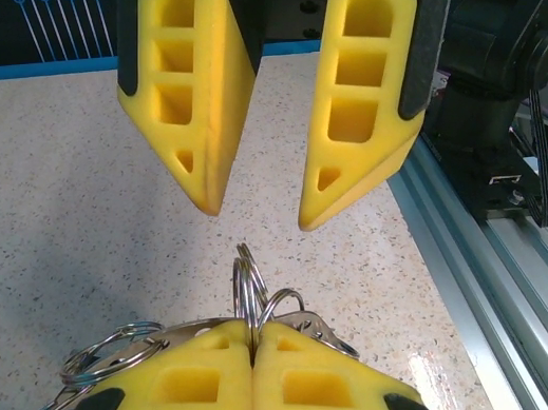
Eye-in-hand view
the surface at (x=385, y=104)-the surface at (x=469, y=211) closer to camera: The surface at (x=385, y=104).
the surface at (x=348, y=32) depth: 0.098 meters.
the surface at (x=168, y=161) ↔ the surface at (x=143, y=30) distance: 0.033 meters.
